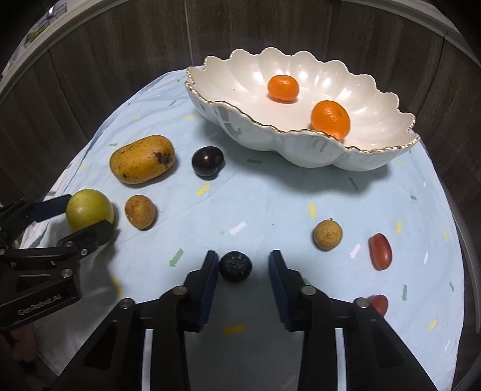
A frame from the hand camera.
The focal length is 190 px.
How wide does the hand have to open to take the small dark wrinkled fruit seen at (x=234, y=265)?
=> 2.1 cm
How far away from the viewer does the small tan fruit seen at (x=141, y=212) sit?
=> 12.5 cm
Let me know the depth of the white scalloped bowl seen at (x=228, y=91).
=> 22.9 cm
